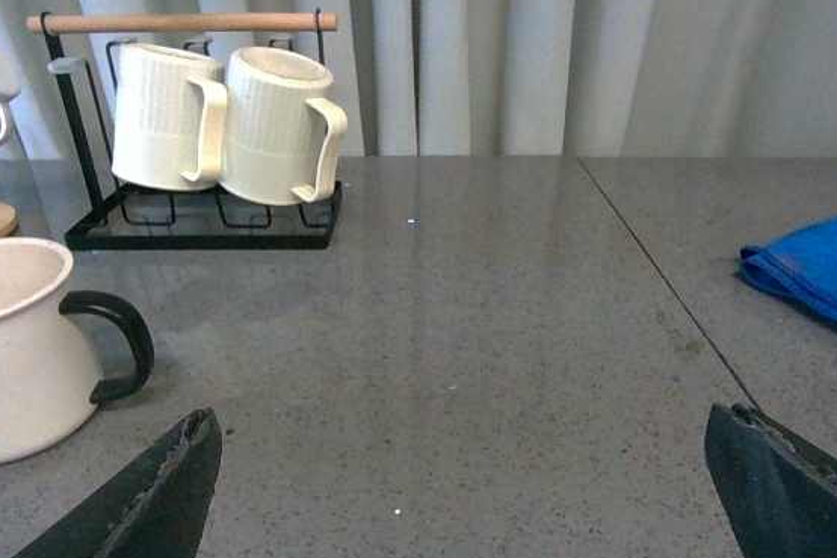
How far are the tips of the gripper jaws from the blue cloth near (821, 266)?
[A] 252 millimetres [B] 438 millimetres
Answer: [B]
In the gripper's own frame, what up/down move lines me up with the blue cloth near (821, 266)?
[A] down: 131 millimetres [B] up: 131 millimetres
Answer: [A]
